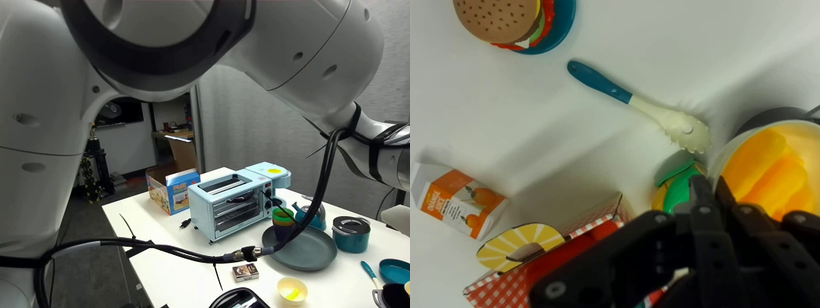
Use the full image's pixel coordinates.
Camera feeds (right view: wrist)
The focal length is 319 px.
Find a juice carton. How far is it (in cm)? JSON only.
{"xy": [461, 200], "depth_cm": 34.2}
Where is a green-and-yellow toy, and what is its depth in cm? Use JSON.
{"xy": [680, 189], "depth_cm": 33.5}
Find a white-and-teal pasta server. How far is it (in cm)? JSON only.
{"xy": [687, 128], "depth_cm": 34.0}
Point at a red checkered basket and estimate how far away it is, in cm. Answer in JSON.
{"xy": [501, 289], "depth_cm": 35.6}
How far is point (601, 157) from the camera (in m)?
0.36
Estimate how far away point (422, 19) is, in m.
0.32
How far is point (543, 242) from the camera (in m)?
0.28
